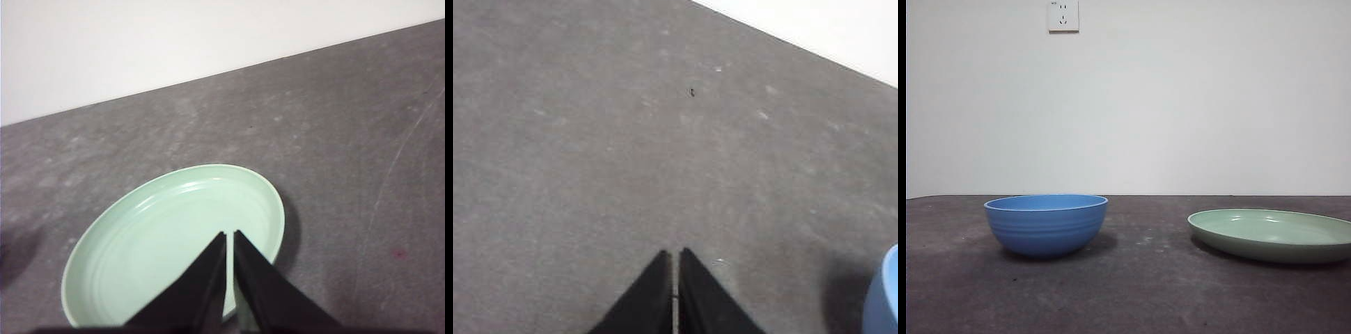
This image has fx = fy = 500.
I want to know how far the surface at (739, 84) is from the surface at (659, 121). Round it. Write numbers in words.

fifteen centimetres

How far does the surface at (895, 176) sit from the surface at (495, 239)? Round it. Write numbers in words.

forty centimetres

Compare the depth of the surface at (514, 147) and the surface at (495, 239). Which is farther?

the surface at (514, 147)

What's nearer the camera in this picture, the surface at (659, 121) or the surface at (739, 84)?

the surface at (659, 121)

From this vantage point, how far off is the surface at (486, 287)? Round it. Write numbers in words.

twenty-three centimetres

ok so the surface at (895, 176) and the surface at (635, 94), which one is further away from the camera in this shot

the surface at (895, 176)

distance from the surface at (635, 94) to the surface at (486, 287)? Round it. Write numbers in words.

twenty-three centimetres

